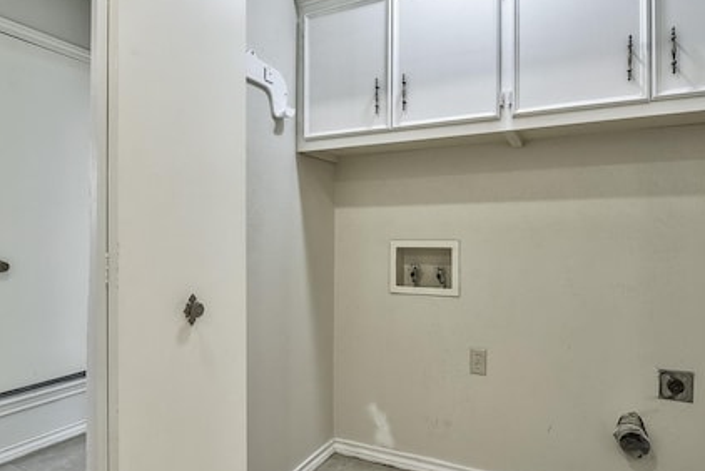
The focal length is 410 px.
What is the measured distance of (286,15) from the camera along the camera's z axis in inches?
77.0

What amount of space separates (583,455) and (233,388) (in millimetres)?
1499

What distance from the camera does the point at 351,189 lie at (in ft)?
7.25

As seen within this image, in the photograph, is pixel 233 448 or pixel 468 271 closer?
pixel 233 448

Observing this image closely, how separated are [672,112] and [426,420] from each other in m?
1.68

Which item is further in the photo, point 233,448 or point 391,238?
point 391,238

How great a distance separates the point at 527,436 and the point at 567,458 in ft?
0.58

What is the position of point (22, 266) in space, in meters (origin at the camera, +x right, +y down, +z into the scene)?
(-1.72, 0.17, 2.30)

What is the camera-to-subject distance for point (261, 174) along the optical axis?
178 cm

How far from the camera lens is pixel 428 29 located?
173cm

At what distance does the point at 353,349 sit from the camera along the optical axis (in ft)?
7.22

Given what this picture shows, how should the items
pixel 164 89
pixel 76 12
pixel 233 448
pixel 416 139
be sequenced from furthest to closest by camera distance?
pixel 76 12, pixel 416 139, pixel 233 448, pixel 164 89

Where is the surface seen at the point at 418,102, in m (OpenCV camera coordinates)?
(0.30, -0.58, 1.75)

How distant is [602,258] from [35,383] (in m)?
2.94

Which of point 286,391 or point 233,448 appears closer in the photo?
point 233,448

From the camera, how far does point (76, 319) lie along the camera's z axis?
252 cm

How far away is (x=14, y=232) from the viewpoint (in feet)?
7.44

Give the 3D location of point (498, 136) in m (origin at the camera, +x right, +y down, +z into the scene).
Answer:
(0.63, -0.42, 1.67)

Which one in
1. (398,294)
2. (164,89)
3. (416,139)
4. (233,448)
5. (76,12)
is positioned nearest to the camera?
(164,89)

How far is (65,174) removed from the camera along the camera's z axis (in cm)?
247

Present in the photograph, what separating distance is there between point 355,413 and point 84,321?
1.72 meters

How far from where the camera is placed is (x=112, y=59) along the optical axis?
0.91m

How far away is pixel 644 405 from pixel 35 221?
10.1ft
